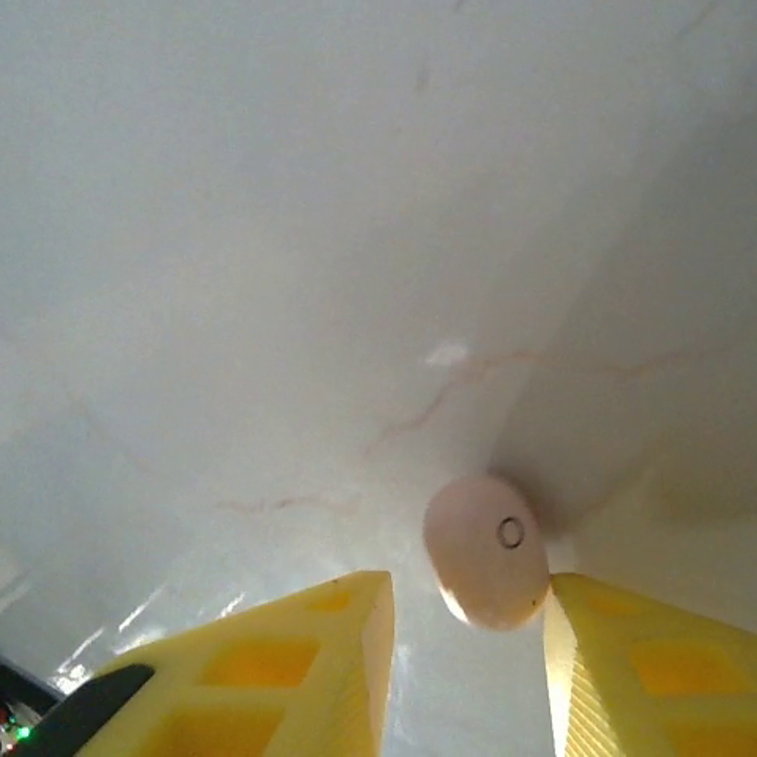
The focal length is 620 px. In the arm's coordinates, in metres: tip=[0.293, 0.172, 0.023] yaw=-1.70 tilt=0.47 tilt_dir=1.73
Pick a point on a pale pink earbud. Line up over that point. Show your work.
Pale pink earbud: at (483, 535)
Where the gripper would land: (469, 600)
Error right in the picture ≈ 0.002 m
Error up in the picture ≈ 0.016 m
Picture right, in the arm's axes = (cos(yaw), sin(yaw)) = (cos(-1.70), sin(-1.70)) = (-0.129, -0.992)
Picture up, in the arm's axes = (-sin(yaw), cos(yaw)) = (0.992, -0.129)
Move = error right * picture right + error up * picture up = 0.002 * (-0.129, -0.992) + 0.016 * (0.992, -0.129) = (0.016, -0.004) m
Target = tip + move = (0.293, 0.172) + (0.016, -0.004) = (0.309, 0.168) m
Distance to move = sqrt(0.016^2 + (-0.004)^2) = 0.016 m
Lined up before moving (within 0.02 m)? 0.016 < 0.02, so yes
